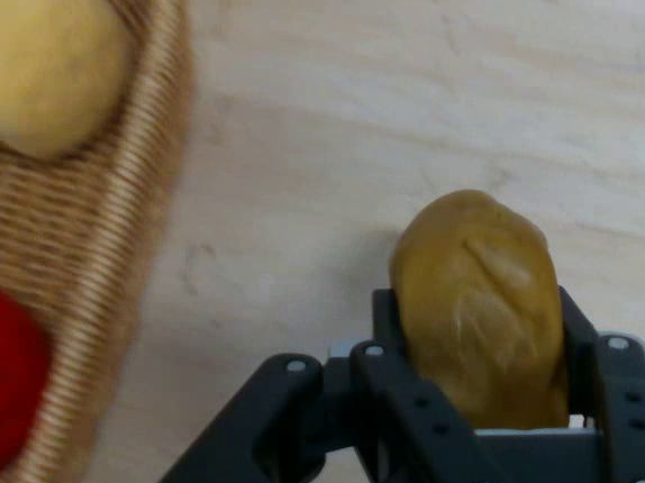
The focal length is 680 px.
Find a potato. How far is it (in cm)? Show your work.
Position in the image: (482, 306)
Edge pixels: (399, 317), (560, 304)
Size in pixels = √((560 − 399)² + (317 − 304)²) = 162 px
True size ≈ 3.9 cm
Depth = focal length × true size / size in pixels = 680 × 3.9 / 162 = 16.4 cm
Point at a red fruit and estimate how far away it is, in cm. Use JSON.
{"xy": [17, 371], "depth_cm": 24.3}
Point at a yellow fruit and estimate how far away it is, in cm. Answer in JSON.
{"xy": [51, 63], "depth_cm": 23.8}
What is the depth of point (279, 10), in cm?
30.5
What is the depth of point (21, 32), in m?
0.228
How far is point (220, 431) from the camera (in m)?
0.120
